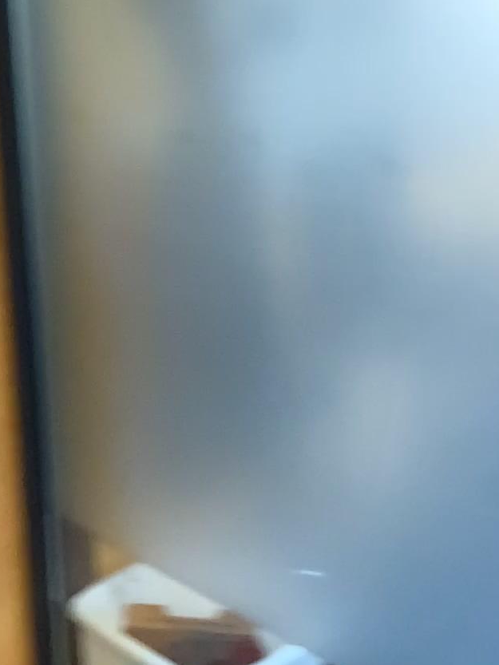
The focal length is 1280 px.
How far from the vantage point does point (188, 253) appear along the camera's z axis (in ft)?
6.56

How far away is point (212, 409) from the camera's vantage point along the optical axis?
2052 millimetres

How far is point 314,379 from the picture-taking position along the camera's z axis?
6.11ft

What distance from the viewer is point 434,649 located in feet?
5.99

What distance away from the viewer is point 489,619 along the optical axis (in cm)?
174

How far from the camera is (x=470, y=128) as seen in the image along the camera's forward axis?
155cm

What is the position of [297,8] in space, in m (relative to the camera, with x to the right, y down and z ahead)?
(0.07, -0.43, 1.70)

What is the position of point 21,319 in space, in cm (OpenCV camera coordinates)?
(-41, -2, 230)

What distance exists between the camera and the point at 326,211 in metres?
1.76

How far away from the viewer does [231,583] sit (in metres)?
2.12

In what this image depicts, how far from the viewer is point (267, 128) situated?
1.80m

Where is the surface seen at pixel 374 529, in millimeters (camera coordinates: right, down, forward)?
(170, 267, 1855)
